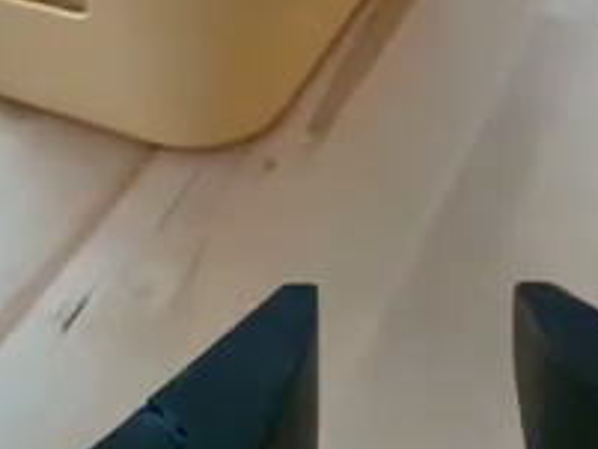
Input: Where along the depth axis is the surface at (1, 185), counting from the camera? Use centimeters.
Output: 29
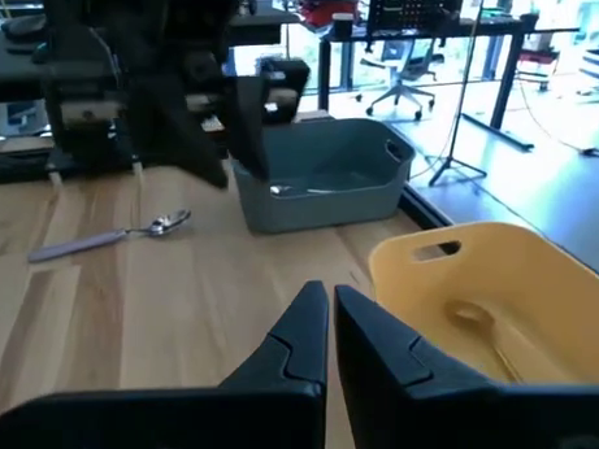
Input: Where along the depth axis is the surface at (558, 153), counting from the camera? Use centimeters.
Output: 279
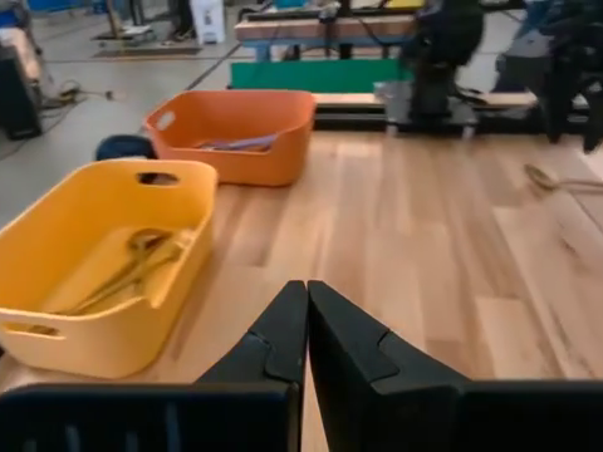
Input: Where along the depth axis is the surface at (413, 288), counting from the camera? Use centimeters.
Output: 36
